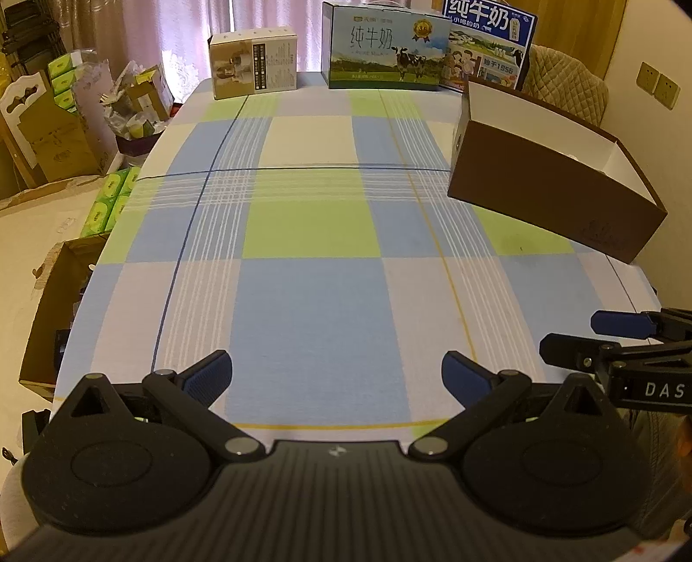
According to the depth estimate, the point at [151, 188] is 408mm from the camera.
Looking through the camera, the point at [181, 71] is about 1270mm away.
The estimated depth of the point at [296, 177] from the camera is 427mm.
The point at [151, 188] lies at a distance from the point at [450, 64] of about 732mm.
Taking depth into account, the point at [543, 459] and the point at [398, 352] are 230mm apart.
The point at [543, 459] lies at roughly 48mm from the camera.
